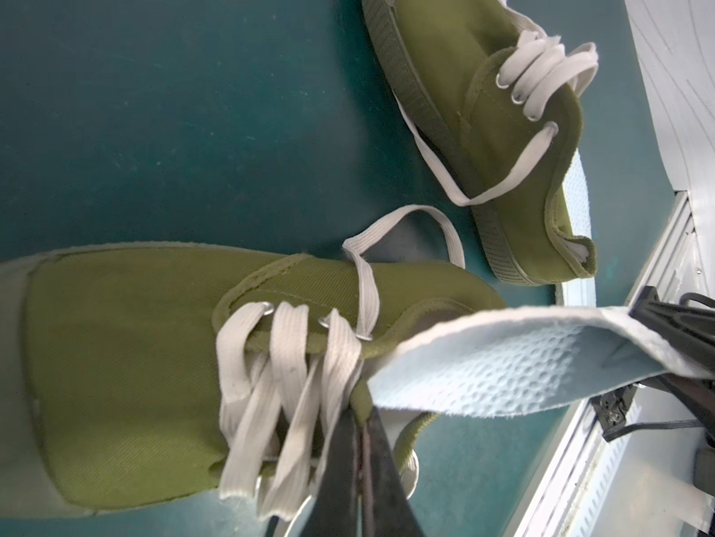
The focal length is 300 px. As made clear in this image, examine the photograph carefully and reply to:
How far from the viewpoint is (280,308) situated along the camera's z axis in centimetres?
9.9

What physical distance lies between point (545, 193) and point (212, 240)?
19.2 cm

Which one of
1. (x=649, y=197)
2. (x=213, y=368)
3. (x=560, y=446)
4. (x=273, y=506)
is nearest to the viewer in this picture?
(x=273, y=506)

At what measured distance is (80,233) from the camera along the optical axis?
0.130m

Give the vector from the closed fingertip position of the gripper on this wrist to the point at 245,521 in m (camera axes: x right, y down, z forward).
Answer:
(-0.063, 0.083, 0.073)

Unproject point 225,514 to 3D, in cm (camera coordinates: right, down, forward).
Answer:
(-7.1, 12.4, 16.5)

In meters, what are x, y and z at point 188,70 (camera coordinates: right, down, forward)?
(-0.084, -0.092, 0.147)

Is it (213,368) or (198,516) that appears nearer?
(213,368)

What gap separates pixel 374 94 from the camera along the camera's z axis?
0.200 m

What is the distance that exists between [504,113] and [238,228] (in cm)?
15.8

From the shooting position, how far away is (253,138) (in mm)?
163

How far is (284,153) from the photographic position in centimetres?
17.2

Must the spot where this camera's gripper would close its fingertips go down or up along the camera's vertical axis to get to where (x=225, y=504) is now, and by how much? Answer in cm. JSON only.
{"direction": "down", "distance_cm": 7.0}

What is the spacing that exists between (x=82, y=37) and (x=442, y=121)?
18.3 centimetres

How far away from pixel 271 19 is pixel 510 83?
0.445 ft

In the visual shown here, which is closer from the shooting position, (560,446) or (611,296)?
(560,446)

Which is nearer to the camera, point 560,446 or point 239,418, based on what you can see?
point 239,418

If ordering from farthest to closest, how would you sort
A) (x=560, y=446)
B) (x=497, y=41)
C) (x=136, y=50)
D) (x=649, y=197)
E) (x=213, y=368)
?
(x=649, y=197) → (x=560, y=446) → (x=497, y=41) → (x=136, y=50) → (x=213, y=368)

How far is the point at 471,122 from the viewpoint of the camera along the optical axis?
17.8 cm

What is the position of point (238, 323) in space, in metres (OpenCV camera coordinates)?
(-0.038, 0.016, 0.097)

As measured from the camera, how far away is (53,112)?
4.89 inches

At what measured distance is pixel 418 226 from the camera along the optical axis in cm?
22.1

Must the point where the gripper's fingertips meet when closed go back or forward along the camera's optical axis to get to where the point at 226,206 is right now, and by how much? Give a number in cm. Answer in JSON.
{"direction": "forward", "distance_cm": 6.2}

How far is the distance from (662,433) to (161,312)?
2.268ft

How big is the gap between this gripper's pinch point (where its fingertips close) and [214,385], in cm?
5.5

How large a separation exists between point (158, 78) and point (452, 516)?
0.340 meters

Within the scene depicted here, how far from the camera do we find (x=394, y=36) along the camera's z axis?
174mm
